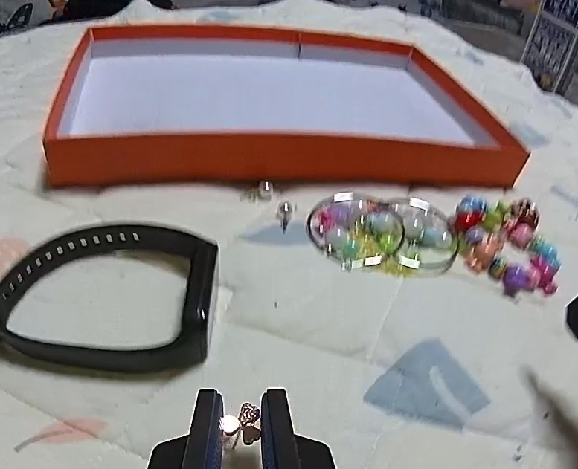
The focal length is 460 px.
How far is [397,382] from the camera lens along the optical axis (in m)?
0.166

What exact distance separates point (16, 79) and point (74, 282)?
0.814ft

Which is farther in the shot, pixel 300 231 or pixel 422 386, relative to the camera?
pixel 300 231

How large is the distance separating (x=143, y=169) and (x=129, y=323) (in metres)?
0.091

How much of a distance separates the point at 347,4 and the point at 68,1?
1.207 metres

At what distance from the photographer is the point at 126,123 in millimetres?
272

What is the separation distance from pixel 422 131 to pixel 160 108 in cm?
18.9

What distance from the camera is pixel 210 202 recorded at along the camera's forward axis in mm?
227

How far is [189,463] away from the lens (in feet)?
0.253

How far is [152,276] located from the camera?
185 mm

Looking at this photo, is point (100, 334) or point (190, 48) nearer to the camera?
point (100, 334)

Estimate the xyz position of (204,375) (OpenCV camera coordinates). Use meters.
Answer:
(-0.030, 0.050, 0.156)

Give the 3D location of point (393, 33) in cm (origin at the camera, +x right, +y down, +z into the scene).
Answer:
(13.2, -25.0, 51.8)

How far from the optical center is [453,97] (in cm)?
36.1

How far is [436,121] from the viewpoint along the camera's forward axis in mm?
350

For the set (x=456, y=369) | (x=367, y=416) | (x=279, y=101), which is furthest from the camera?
(x=279, y=101)

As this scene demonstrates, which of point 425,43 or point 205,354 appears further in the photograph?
point 425,43

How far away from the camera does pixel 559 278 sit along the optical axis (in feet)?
0.750

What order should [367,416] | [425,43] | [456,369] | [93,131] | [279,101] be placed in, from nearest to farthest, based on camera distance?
1. [367,416]
2. [456,369]
3. [93,131]
4. [279,101]
5. [425,43]

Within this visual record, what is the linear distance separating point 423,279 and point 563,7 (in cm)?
46.5

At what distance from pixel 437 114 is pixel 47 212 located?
0.302 metres

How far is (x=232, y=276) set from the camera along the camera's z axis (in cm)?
19.3

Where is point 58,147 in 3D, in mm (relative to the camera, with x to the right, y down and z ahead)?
(-112, -45, 202)
